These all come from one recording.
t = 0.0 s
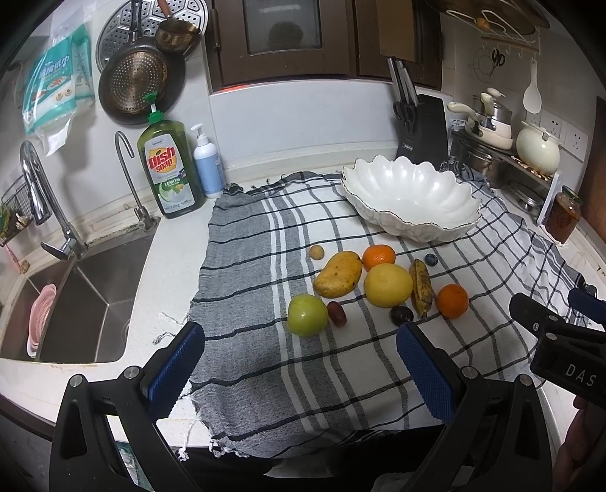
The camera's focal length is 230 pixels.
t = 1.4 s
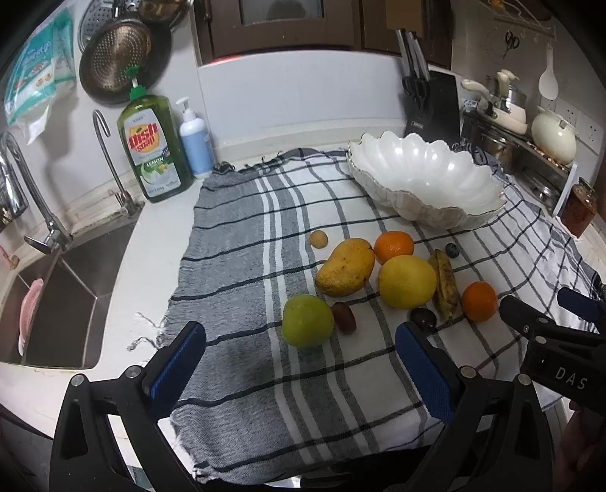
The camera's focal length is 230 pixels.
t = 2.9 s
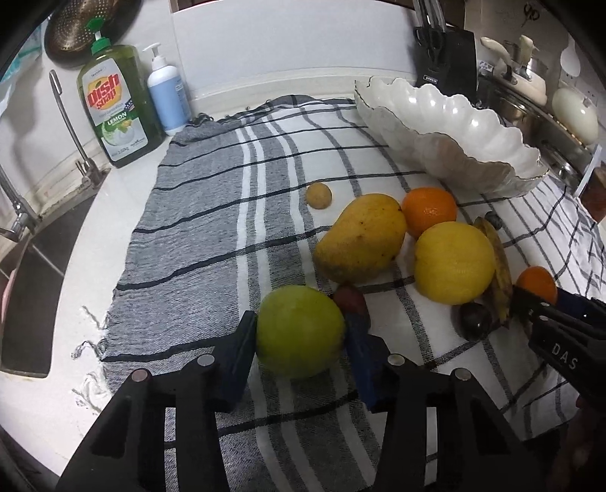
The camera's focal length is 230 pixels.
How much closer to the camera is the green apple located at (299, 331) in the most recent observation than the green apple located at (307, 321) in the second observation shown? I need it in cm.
8.6
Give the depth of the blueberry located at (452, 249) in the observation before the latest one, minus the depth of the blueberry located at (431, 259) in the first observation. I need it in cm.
-6.0
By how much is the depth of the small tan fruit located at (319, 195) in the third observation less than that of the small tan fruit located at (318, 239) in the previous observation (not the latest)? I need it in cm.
9.7
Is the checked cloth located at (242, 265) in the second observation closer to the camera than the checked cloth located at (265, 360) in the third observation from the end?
No
